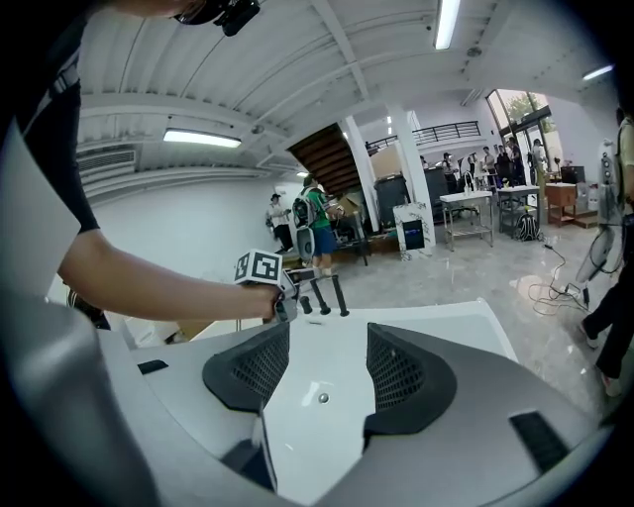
> For the spot at pixel (389,299) and the spot at pixel (226,191), which is farther from the camera?
spot at pixel (226,191)
> Estimate depth: the spot at pixel (434,223). Measure in metres. Leave out the unit.
2.34
> I want to know how far the spot at pixel (233,254) is from the camera. Measure in metres. Leave out the unit.
3.03
> How distant is the spot at pixel (226,191) from the spot at pixel (389,299) in metres? Leave out the unit.
3.90
> Taking depth into account, what's the distance between the spot at pixel (207,314) and the spot at pixel (272,239) in metres? Leave out the unit.
4.21
> Tell me the distance from the viewpoint to the spot at pixel (207,314). Measure in metres. Leave out the unit.
0.19
> Is it the spot at pixel (308,335) or the spot at pixel (272,239) that's farther from the camera?
spot at pixel (272,239)
> How far do you reckon the spot at pixel (233,254) is from the spot at pixel (308,335) in metres? Leave out the unit.
3.10
